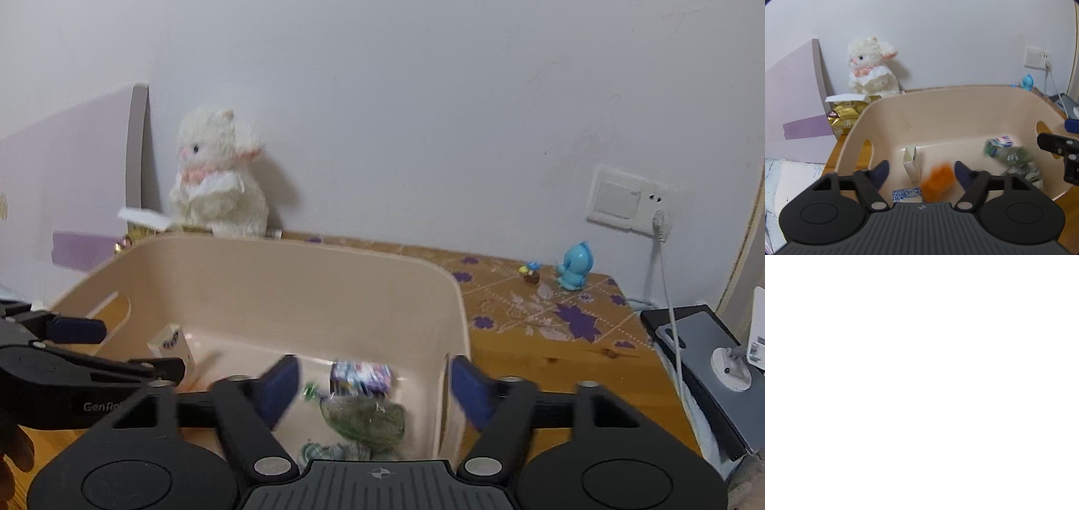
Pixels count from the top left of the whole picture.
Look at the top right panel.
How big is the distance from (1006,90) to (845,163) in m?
0.270

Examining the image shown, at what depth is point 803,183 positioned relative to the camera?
19.62 inches

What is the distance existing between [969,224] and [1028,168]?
8.54 inches

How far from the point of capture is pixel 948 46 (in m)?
0.424

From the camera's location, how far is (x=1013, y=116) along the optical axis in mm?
249

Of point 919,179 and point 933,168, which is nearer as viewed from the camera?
point 919,179

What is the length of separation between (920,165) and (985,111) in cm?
15.5

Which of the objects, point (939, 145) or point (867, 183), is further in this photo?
point (939, 145)

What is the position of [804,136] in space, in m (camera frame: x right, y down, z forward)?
(-0.533, 0.041, 0.502)

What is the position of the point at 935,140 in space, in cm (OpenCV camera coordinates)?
(2.6, 2.5, 29.1)

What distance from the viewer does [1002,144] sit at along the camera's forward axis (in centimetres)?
24.2

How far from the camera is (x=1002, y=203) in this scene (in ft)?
0.182

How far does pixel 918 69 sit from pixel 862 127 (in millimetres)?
351

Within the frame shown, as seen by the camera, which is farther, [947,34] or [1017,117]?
[947,34]

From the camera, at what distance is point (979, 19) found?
13.99 inches

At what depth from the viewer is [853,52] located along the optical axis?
0.333 m

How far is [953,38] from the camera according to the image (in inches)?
15.95

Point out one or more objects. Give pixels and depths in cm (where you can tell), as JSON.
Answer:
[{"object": "beige plastic bin", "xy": [951, 110], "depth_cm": 25.1}, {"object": "lilac panel", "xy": [790, 98]}, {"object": "small white carton", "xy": [912, 165], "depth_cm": 20.2}, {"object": "gold box", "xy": [847, 112], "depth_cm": 33.4}, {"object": "blue-and-white patterned packet", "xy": [907, 194], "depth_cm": 19.0}, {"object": "white plush rabbit", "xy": [871, 67], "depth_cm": 36.1}]
